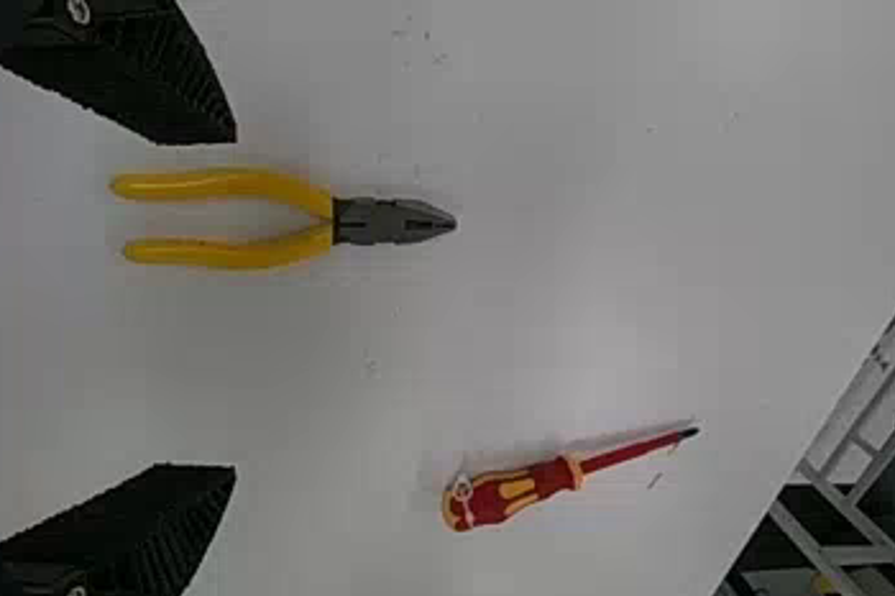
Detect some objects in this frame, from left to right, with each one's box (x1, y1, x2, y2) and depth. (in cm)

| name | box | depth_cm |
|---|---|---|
| yellow-handled pliers | [110, 169, 455, 269] | 27.4 |
| red screwdriver | [442, 427, 698, 532] | 37.3 |

